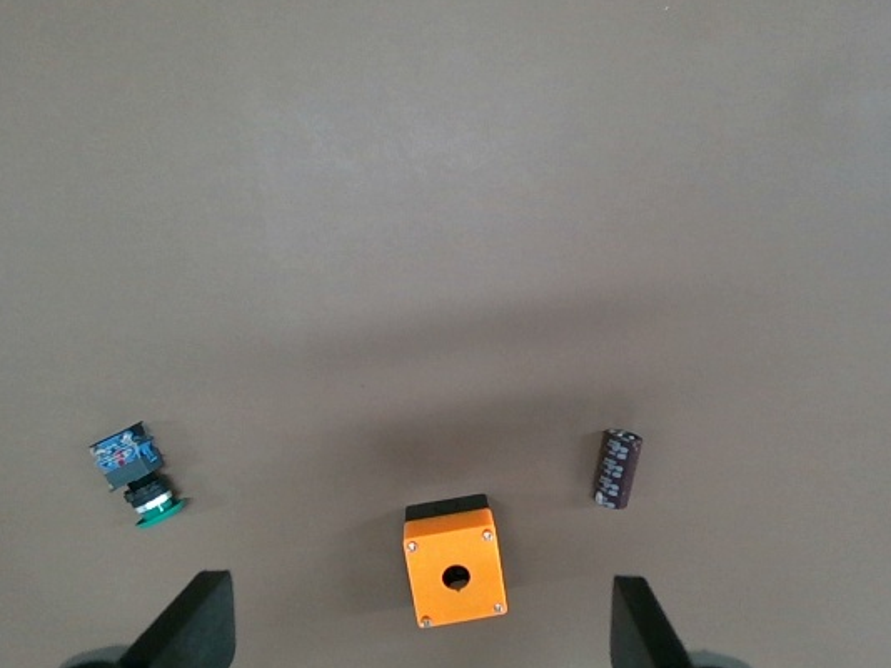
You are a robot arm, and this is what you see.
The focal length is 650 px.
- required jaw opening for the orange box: 73 millimeters.
